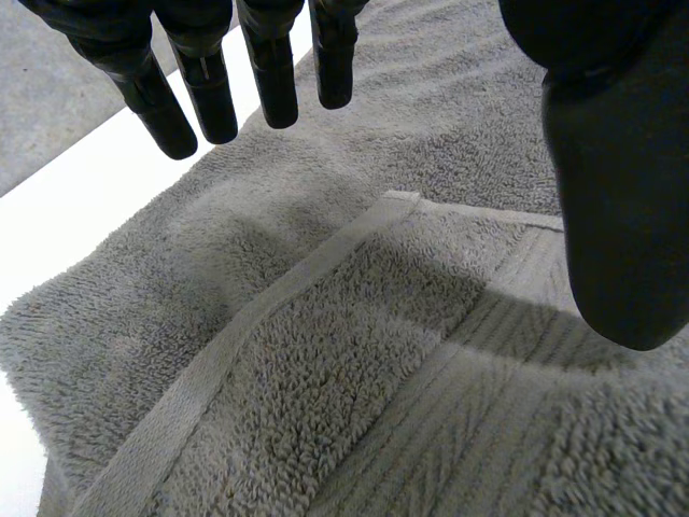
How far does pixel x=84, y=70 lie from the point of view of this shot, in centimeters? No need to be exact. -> 51
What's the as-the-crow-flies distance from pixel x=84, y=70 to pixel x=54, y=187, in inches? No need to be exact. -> 7
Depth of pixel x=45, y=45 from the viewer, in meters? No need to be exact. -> 0.47
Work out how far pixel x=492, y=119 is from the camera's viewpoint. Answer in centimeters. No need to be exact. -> 21
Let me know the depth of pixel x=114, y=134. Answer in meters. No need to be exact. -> 0.49
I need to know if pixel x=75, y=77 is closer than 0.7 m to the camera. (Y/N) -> Y
